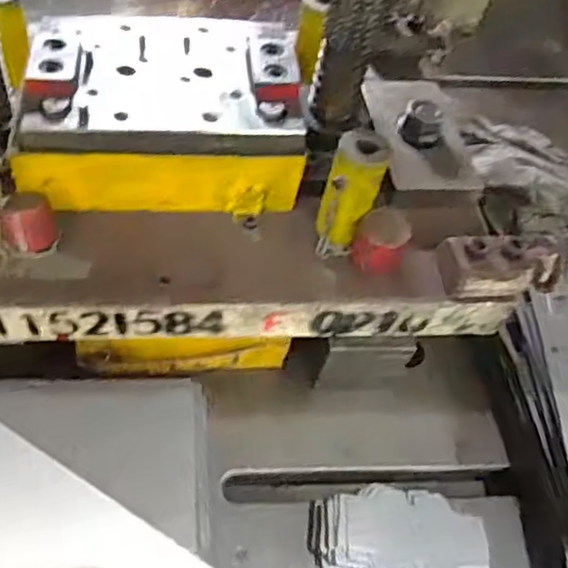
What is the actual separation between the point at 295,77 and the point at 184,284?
0.193 metres

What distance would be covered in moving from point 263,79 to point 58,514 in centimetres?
35.9

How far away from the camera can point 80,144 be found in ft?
1.523

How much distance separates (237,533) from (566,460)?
27.3cm

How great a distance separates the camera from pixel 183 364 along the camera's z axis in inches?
21.96

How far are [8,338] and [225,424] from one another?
8.18 inches

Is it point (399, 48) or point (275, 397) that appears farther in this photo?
point (399, 48)

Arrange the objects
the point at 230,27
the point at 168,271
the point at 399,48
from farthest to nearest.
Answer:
the point at 399,48 > the point at 230,27 > the point at 168,271

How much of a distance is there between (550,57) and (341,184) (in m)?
0.888

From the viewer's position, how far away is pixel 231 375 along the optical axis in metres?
0.608

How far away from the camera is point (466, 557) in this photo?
510mm

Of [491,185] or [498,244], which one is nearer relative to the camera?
[498,244]

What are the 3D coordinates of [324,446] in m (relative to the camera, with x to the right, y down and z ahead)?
(0.033, 0.144, 0.579)

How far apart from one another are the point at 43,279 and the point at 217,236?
0.146 meters

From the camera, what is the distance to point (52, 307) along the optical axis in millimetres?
474

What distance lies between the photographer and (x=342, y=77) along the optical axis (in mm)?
547

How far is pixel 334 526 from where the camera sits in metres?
0.510

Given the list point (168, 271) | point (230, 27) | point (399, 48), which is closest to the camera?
point (168, 271)

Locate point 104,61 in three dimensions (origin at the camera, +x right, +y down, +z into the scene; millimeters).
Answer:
(-152, -187, 506)

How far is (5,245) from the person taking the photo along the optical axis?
1.548ft

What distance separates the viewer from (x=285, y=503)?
1.753 feet

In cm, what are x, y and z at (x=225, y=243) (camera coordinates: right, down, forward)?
(-5.1, -3.5, 52.2)

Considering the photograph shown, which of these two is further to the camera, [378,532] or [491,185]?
[491,185]
